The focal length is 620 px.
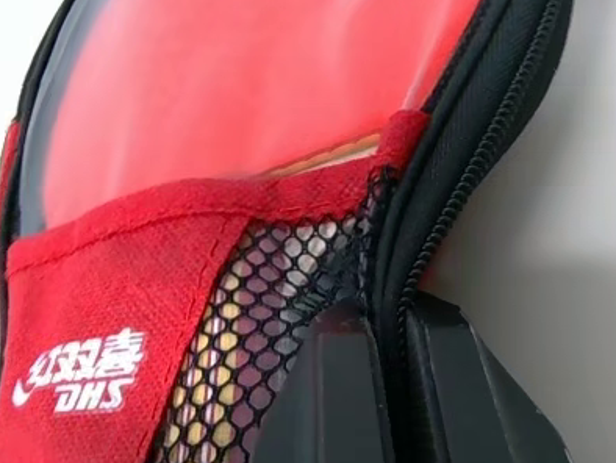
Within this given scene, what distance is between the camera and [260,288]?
10.6 centimetres

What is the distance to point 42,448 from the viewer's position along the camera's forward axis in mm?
120

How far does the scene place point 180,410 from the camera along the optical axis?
102 mm

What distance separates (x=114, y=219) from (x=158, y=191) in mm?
13

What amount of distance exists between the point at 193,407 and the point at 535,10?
0.263 feet

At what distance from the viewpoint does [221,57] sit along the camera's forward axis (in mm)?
160

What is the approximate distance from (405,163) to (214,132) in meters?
0.07

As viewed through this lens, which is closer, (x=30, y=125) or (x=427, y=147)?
(x=427, y=147)

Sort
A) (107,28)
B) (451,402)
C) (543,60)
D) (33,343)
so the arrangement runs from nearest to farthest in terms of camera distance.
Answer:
(451,402) → (543,60) → (33,343) → (107,28)

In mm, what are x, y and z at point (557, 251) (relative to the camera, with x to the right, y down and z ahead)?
(43, 3, 106)

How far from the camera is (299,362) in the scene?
0.07 m

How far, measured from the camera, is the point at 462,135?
0.09 metres

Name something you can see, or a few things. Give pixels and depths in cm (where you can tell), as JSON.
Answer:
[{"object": "case", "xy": [82, 404], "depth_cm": 11.8}, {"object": "black mesh pocket", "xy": [229, 419]}]

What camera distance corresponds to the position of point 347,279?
0.10m

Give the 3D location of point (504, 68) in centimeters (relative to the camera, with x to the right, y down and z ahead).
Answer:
(2.8, -2.3, 8.8)

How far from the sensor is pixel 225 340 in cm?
10.2

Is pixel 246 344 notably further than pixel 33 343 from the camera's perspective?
No
